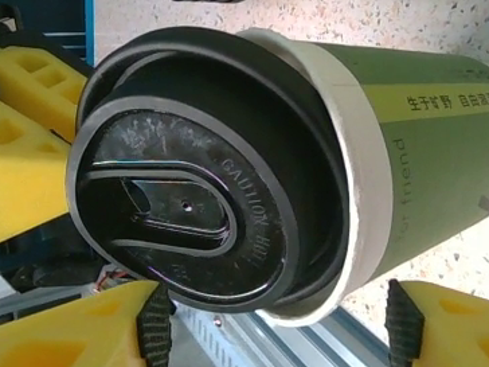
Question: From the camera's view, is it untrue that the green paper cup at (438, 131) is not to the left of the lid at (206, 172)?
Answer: no

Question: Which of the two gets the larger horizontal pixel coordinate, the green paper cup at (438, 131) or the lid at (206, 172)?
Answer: the green paper cup

